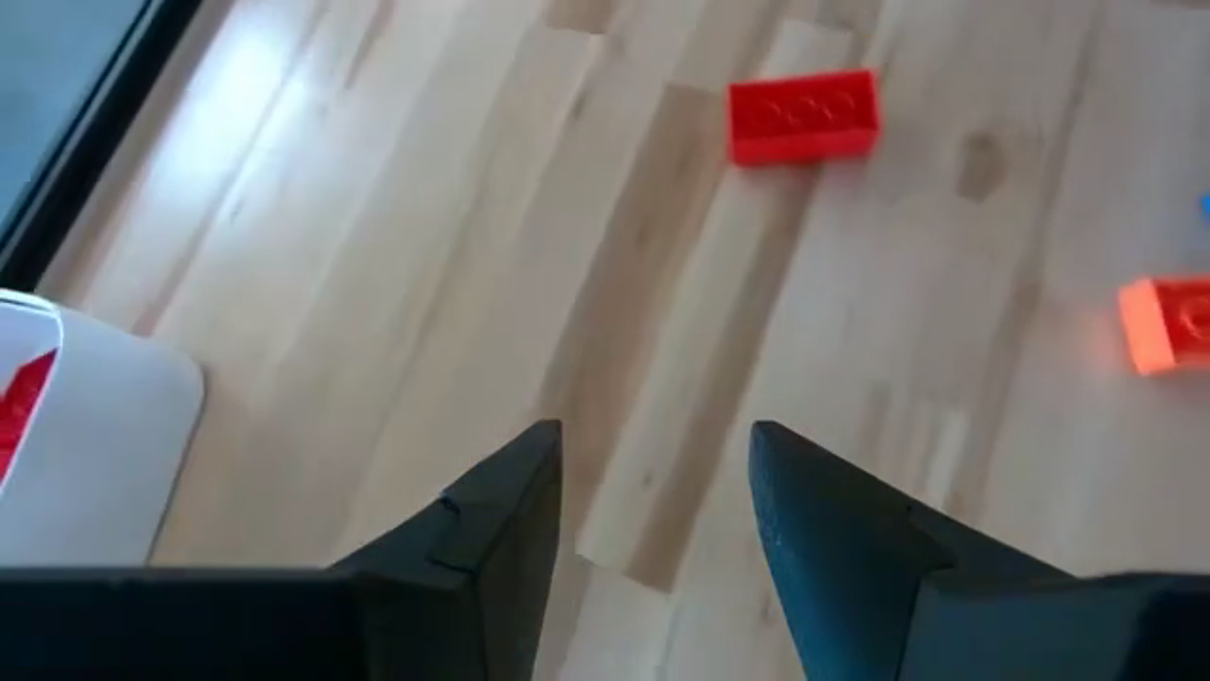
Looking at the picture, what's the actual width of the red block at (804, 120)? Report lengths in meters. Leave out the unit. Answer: 0.036
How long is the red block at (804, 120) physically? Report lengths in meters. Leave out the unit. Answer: 0.063
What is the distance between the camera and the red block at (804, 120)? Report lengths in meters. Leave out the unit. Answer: 0.270
